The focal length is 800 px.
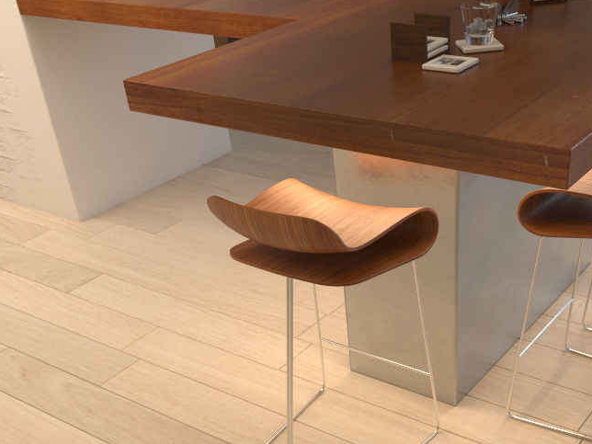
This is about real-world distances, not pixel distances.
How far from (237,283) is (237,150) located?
1.49m

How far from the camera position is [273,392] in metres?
2.38

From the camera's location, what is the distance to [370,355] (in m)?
2.17

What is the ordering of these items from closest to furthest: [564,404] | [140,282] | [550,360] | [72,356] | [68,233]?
1. [564,404]
2. [550,360]
3. [72,356]
4. [140,282]
5. [68,233]

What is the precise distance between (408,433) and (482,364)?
13.4 inches

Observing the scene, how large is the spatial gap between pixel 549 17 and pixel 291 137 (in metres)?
0.93

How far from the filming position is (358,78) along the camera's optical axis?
74.9 inches

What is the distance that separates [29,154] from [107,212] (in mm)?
392

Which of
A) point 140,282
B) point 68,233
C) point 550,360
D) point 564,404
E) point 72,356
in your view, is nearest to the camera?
point 564,404

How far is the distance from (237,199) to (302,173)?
0.40 meters

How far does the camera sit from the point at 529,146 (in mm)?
1434

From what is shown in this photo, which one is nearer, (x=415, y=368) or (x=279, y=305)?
(x=415, y=368)

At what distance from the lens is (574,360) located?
2.37 meters

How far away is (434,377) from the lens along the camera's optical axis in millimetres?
2236

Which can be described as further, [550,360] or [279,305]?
[279,305]

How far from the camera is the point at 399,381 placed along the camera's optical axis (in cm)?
233

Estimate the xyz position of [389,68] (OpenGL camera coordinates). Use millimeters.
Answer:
(218, 345, -1958)

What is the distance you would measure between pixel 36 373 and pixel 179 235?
104cm

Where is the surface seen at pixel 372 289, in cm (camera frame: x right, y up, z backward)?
(21, -18, -226)

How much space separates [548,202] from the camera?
6.49ft

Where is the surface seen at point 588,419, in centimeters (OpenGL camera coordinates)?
(81, -53, -211)

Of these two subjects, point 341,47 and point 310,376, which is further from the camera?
point 310,376

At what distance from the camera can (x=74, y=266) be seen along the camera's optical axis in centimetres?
333
